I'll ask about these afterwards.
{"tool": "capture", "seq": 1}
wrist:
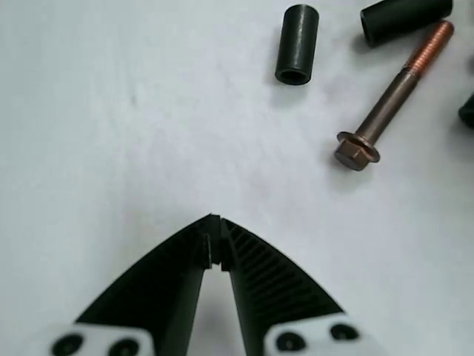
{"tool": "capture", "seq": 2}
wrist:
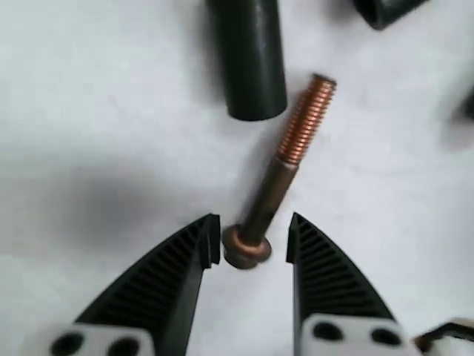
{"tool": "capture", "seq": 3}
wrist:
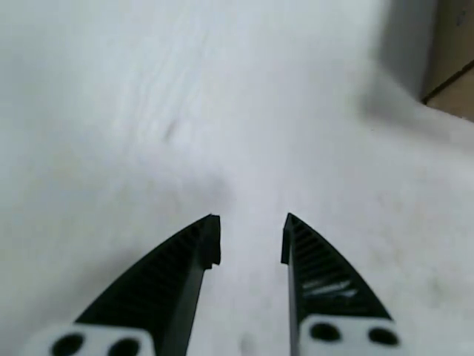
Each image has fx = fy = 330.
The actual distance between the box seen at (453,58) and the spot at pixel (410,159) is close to 5.4 cm.
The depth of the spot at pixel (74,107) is 17.2 cm.
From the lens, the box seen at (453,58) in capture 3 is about 16.8 cm away.
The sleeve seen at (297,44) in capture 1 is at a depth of 15.4 cm.
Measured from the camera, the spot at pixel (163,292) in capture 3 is 9.2 cm away.
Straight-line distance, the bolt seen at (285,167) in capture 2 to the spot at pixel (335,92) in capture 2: 3.0 cm.
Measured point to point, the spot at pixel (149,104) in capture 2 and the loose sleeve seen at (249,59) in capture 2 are 3.9 cm apart.
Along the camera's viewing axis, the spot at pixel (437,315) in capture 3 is 16.2 cm out.
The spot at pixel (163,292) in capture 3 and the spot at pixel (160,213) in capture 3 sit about 7.3 cm from each other.
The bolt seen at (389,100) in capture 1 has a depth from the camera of 14.2 cm.
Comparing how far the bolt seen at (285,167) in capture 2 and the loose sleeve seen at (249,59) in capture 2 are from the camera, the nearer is the loose sleeve.
